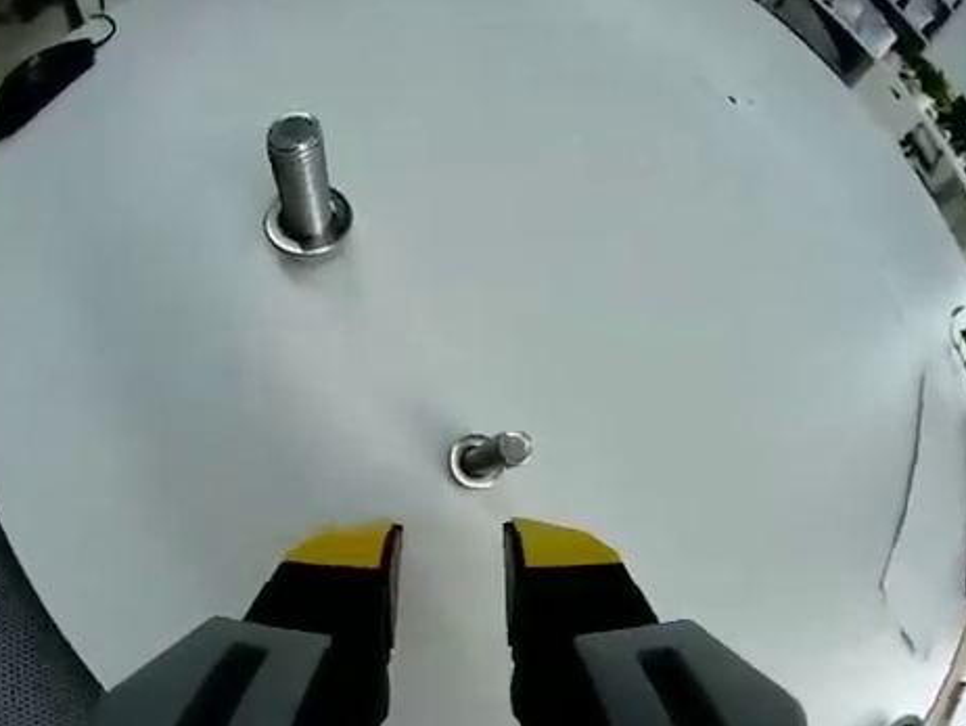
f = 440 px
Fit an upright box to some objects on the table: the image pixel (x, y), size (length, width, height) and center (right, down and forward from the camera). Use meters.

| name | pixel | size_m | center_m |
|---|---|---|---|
| silver metal bolt | [308, 216] | [0.037, 0.023, 0.067] | [-0.068, -0.061, 0.148] |

